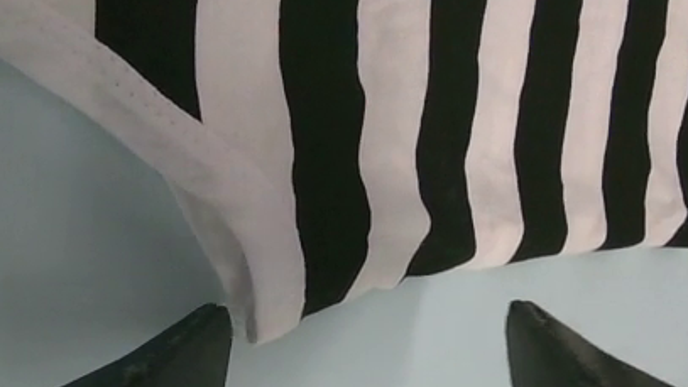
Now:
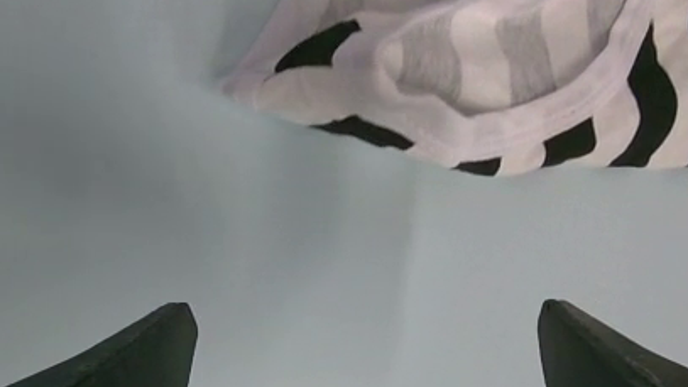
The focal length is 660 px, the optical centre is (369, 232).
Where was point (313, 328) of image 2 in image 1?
out of view
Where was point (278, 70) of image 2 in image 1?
out of view
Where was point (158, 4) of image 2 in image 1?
out of view
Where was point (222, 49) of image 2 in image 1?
out of view
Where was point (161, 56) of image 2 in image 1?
out of view
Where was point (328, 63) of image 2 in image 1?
out of view
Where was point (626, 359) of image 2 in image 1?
on the gripper
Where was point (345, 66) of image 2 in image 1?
out of view
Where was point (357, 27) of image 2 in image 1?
out of view
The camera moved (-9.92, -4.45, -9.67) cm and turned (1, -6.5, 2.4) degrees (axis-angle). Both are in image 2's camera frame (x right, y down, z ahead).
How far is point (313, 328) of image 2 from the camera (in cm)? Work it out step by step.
Same point in image 1: out of view, so can't triangulate
Estimated depth ≈ 19.3 cm
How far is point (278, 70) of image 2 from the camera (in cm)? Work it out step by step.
Same point in image 1: out of view, so can't triangulate
Estimated depth ≈ 15.8 cm
